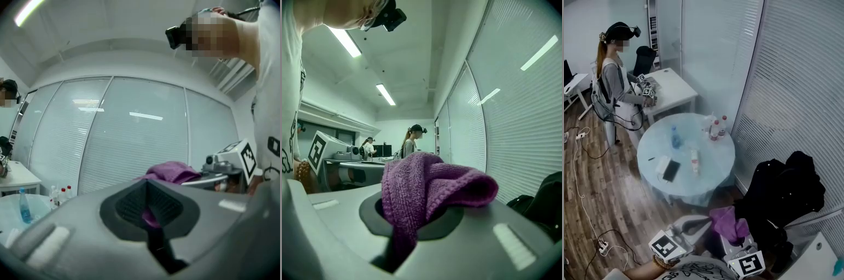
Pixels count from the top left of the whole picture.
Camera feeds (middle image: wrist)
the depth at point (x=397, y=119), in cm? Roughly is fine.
Maybe 410 centimeters.
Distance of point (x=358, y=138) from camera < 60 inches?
no
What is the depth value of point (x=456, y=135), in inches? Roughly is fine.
About 59 inches from the camera.
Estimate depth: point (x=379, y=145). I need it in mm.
It's about 2926 millimeters away.
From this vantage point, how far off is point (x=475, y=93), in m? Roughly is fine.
I'd estimate 0.82 meters.
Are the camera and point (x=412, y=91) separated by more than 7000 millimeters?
no
